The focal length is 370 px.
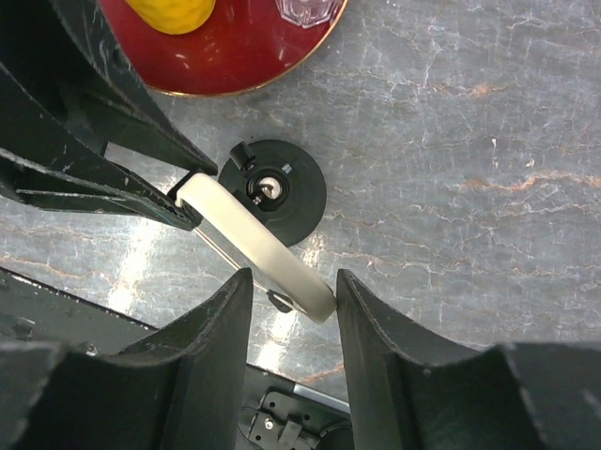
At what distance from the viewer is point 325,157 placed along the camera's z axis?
1.263 ft

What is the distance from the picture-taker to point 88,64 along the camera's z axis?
0.133 meters

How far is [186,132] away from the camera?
37.6 cm

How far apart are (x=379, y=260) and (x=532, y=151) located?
205 millimetres

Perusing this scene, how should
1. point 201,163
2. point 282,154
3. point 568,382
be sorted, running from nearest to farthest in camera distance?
point 568,382 < point 201,163 < point 282,154

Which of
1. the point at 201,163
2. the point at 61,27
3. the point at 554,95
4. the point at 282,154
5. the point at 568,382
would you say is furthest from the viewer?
the point at 554,95

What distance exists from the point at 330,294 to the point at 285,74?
297 mm

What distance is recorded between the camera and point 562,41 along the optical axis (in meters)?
0.389

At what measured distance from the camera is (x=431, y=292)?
0.400m

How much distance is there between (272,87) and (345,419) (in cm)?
35.8

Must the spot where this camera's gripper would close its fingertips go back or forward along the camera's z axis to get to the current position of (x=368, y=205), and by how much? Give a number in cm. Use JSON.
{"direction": "forward", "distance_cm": 24.1}

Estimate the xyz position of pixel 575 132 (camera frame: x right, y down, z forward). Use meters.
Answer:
(0.301, -0.102, 0.396)

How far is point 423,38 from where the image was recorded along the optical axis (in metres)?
0.382

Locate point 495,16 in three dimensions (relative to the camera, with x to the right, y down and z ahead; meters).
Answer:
(0.208, -0.222, 0.384)

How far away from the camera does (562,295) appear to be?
40.7 centimetres

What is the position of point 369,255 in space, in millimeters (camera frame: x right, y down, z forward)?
(76, 32, 394)

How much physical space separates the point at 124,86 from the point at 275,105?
0.245 m

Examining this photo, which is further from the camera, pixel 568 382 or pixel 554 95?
pixel 554 95

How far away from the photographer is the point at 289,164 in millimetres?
368

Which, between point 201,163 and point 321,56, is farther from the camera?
point 321,56

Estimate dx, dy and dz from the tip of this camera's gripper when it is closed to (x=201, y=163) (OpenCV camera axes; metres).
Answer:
(-0.049, -0.053, 0.044)

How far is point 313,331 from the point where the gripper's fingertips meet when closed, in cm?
26.5

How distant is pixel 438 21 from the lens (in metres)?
0.382

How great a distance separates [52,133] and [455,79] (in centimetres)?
38.4

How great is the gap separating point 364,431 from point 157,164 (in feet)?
1.147

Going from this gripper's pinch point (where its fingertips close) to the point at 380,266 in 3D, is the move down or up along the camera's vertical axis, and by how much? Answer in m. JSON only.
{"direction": "down", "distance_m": 0.023}

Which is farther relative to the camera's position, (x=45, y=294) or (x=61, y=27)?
(x=45, y=294)
